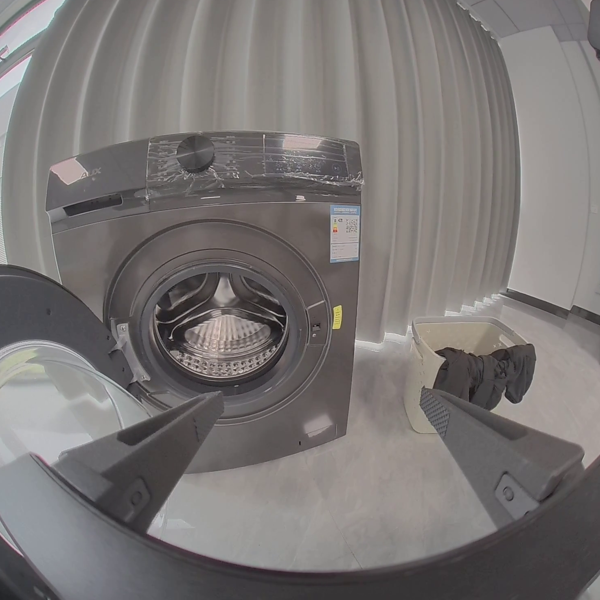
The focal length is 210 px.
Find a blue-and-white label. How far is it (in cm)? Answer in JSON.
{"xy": [346, 216], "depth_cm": 38.8}
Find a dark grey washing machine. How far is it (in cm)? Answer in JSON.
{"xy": [213, 251], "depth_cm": 32.9}
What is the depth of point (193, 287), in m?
0.572
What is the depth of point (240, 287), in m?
0.638
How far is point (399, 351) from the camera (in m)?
1.091
